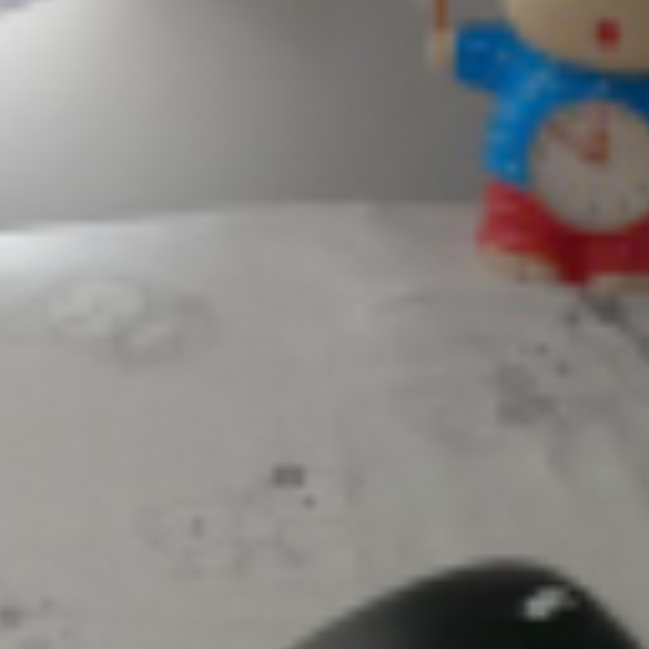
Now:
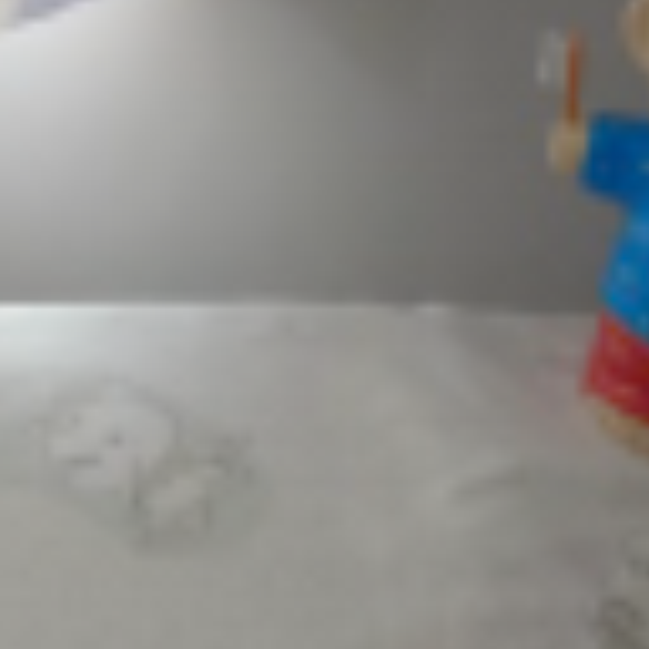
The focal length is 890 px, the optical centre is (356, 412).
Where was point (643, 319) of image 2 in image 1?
[511, 166]
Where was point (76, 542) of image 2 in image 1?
[72, 368]
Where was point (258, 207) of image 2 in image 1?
[203, 174]
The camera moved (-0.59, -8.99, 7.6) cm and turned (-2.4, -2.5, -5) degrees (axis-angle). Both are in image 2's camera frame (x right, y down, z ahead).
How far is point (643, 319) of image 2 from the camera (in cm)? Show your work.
Match in image 1: (511, 166)
Lens distortion: too large to triangulate
Depth by eye ≈ 32.2 cm
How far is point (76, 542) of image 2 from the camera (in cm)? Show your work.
Match in image 1: (72, 368)
Lens distortion: too large to triangulate
Depth by eye ≈ 29.6 cm
